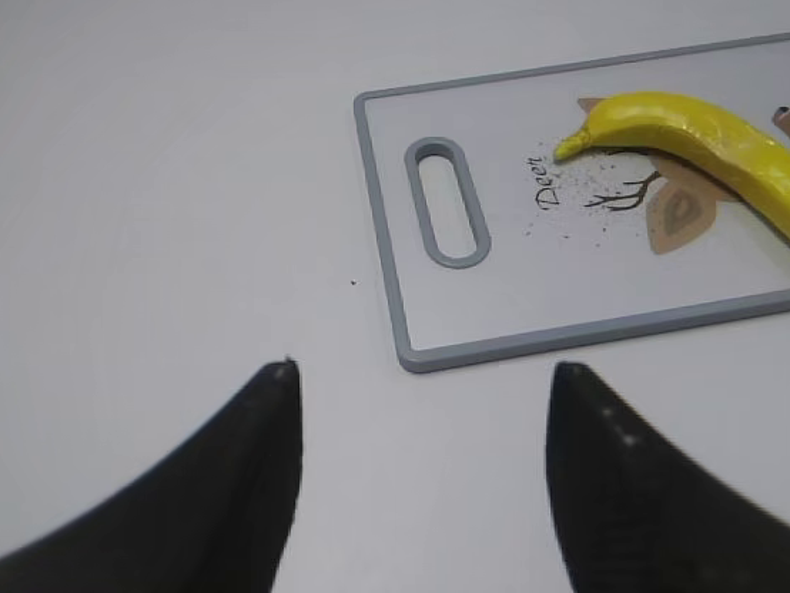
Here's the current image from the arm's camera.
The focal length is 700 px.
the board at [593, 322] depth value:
37 cm
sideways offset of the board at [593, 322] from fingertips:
right: 9 cm
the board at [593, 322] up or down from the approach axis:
down
